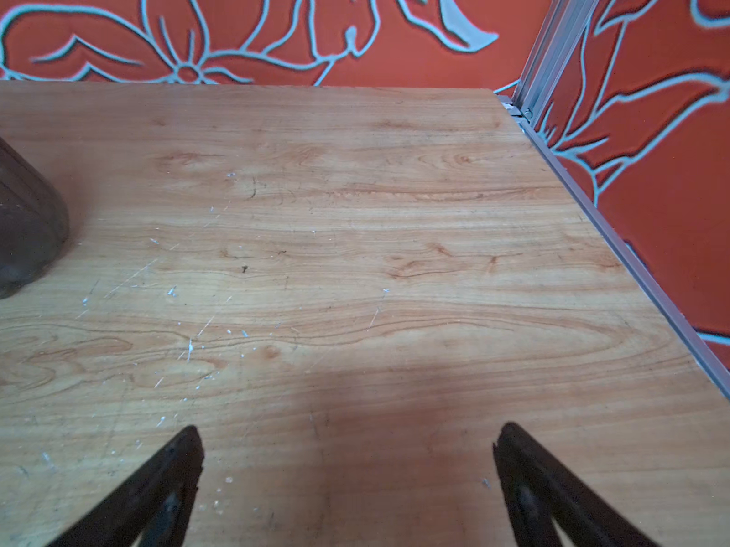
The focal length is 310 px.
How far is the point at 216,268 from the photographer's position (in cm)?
21.0

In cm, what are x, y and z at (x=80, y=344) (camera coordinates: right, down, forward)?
(-16.6, 3.9, 17.1)

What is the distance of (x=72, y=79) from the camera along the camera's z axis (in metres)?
0.364

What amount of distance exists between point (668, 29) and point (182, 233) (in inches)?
17.75

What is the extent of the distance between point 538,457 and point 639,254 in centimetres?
33.8

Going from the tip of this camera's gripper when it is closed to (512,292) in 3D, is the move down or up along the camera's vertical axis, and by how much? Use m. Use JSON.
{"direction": "up", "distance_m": 0.036}

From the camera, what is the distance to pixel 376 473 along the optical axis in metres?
0.150

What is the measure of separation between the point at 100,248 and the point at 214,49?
0.937 feet

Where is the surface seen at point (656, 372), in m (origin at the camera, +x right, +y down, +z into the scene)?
(0.175, 0.056, 0.196)

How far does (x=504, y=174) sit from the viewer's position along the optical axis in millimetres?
304

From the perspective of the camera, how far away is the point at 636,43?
0.312 m

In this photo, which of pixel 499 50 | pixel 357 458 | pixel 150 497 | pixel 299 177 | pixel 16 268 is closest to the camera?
pixel 150 497

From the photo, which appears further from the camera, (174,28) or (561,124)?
(561,124)

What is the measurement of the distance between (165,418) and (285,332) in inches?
2.85

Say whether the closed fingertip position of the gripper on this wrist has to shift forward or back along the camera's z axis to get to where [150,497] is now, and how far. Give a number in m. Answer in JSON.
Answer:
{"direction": "back", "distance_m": 0.026}

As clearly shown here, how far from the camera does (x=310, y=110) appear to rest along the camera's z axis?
348mm

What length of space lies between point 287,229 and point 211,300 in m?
0.075

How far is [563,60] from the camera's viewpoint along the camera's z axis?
1.289 ft

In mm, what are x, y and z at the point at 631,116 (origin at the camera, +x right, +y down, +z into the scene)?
(269, -150, 321)

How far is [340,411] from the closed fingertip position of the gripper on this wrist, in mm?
73

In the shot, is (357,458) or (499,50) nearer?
(357,458)

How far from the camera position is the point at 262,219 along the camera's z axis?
24.2 centimetres

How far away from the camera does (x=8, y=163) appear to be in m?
0.167

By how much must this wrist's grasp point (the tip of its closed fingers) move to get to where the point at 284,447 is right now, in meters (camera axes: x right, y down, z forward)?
(-0.034, 0.033, 0.057)

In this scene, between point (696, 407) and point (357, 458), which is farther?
point (696, 407)

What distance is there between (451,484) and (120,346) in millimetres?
192

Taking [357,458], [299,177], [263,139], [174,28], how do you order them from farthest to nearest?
[174,28]
[263,139]
[299,177]
[357,458]
